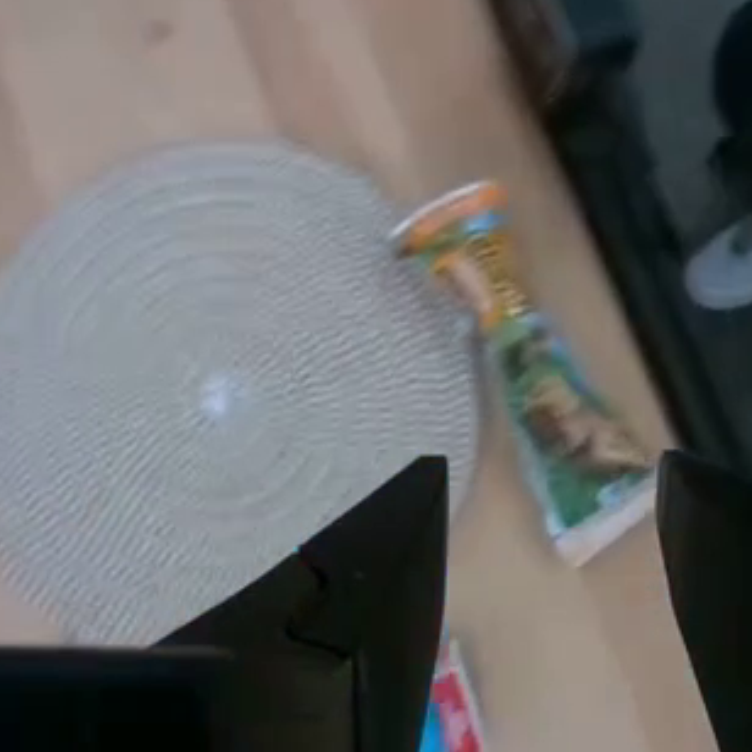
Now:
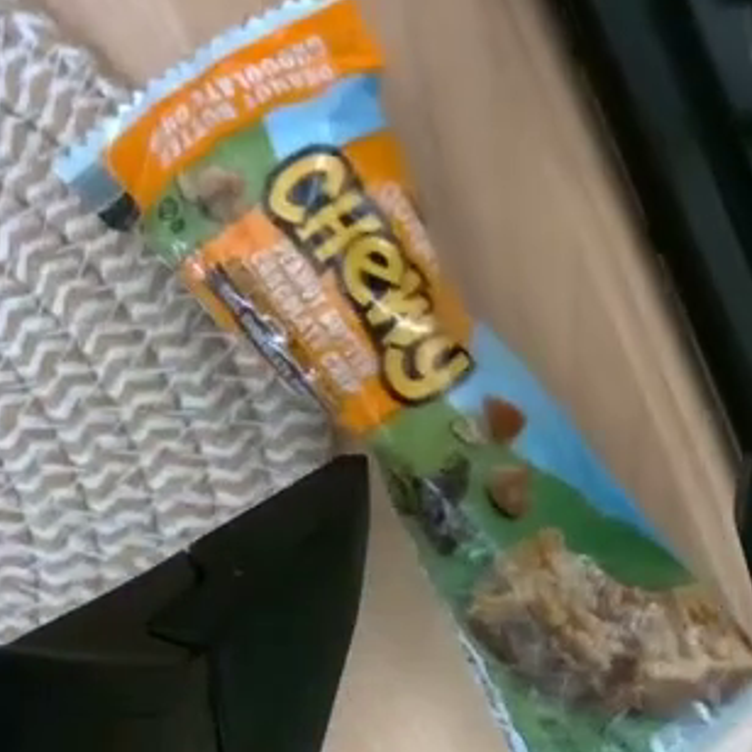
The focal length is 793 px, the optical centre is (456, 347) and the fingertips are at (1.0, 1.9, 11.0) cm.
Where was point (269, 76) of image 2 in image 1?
[463, 207]
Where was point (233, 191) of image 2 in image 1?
[456, 244]
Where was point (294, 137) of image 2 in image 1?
[476, 226]
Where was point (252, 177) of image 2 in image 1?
[463, 239]
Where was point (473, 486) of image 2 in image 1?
[526, 351]
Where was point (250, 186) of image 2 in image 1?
[462, 243]
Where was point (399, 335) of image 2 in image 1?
[505, 293]
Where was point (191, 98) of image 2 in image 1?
[443, 212]
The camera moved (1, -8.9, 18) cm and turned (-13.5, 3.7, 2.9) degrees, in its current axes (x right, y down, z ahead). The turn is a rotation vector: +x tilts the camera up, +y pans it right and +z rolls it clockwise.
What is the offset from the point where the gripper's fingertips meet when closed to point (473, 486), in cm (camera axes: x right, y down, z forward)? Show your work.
Match in image 1: (526, 351)
Lens distortion: small
With the camera's turn undone = (526, 351) rotated by (13.5, -3.7, -2.9) degrees = (471, 159)
Shift in y = 159 - 486 = -327 px
Pixels from centre = 159 - 347 = -188 px
Depth = (focal length · move down - pixels from centre · move ahead) / shift = (793 · (-8.9) - (-188) · 18) / (-327) = (-7057.7 - (-3384)) / (-327) = -3673.7 / (-327) = 11.2 cm
Right of the camera = (x - centre x) · depth / focal length = (473 - 456) · 11.2 / 793 = 0.2 cm
Down from the camera = (y - centre y) · depth / focal length = (486 - 347) · 11.2 / 793 = 2.0 cm
Offset = (right, down, depth) - fingertips = (0.2, 2.0, 11.2) - (1.0, 1.9, 11.0) = (-0.8, 0.1, 0.2) cm
If I closed now, would that point be between the fingertips? yes
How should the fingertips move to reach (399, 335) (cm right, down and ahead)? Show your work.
Match in image 1: (505, 293)
Lens distortion: small
With the camera's turn undone = (505, 293) rotated by (13.5, -3.7, -2.9) degrees = (447, 98)
Shift in y = 98 - 335 = -237 px
Pixels from centre = 98 - 347 = -249 px
Depth = (focal length · move down - pixels from centre · move ahead) / shift = (793 · (-8.9) - (-249) · 18) / (-237) = (-7057.7 - (-4482)) / (-237) = -2575.7 / (-237) = 10.9 cm
Right of the camera = (x - centre x) · depth / focal length = (399 - 456) · 10.9 / 793 = -0.8 cm
Down from the camera = (y - centre y) · depth / focal length = (335 - 347) · 10.9 / 793 = -0.2 cm
Offset = (right, down, depth) - fingertips = (-0.8, -0.2, 10.9) - (1.0, 1.9, 11.0) = (-1.8, -2.1, -0.1) cm
If I closed now, would that point be between the fingertips? no
